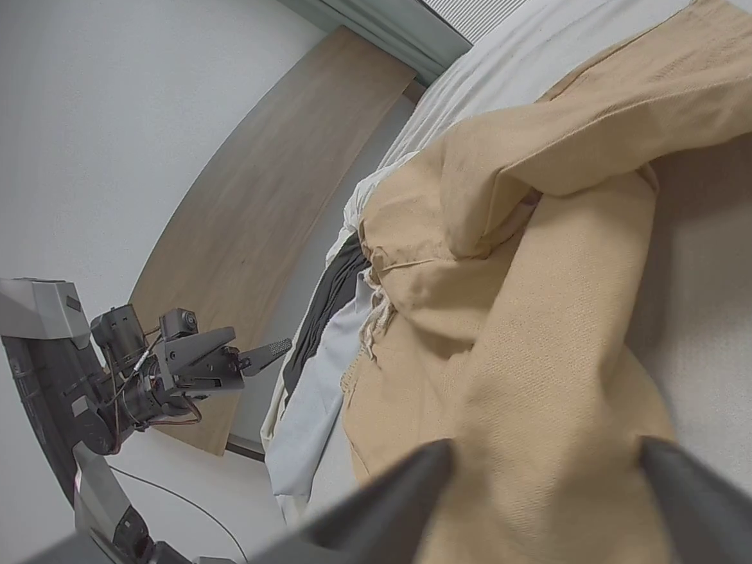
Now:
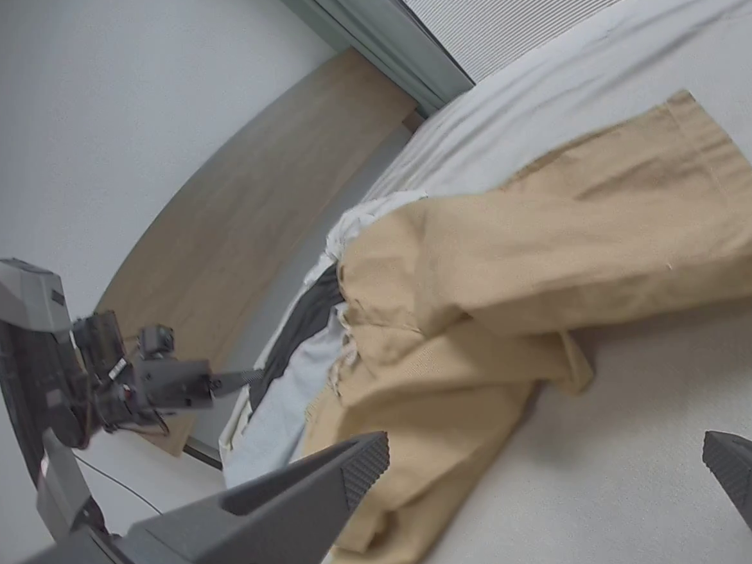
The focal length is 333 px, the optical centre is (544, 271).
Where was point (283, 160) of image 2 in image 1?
[289, 147]
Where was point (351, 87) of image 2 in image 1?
[347, 64]
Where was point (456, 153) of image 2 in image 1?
[466, 105]
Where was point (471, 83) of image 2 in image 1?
[468, 44]
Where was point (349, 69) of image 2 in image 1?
[342, 48]
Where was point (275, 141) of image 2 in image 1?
[278, 129]
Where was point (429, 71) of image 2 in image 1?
[425, 38]
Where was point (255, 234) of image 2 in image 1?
[271, 223]
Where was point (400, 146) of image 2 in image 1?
[405, 116]
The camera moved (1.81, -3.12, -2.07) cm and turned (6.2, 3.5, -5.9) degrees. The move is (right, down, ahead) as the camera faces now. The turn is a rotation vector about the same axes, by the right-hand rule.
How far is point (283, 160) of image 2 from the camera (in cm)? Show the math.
Same point in image 1: (289, 147)
Lens distortion: too large to triangulate
Estimated depth ≈ 87.1 cm
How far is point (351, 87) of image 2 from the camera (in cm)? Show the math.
Same point in image 1: (347, 64)
Lens distortion: too large to triangulate
Estimated depth ≈ 108.8 cm
